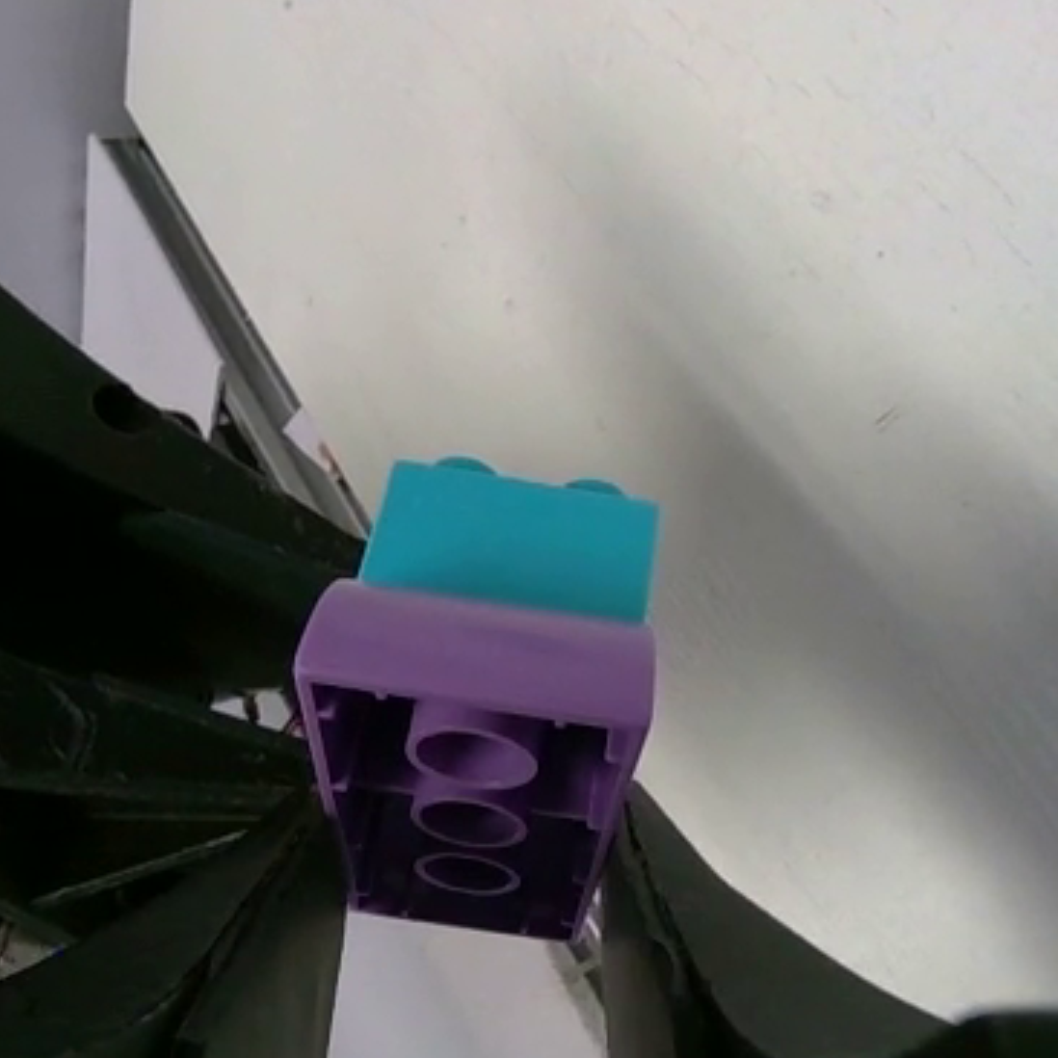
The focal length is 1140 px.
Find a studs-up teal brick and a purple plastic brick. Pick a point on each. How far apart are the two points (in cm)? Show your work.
Studs-up teal brick: at (463, 533), depth ≈ 12.7 cm
Purple plastic brick: at (478, 729), depth ≈ 10.8 cm
Difference in the image plane ≈ 2.1 cm
Depth difference = 12.7 - 10.8 = 1.9 cm
Total distance = sqrt(difference in the image plane^2 + depth difference^2) = sqrt(2.1^2 + 1.9^2) = 2.8 cm
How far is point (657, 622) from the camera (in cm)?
32.5
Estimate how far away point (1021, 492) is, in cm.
22.2
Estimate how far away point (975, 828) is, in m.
0.250
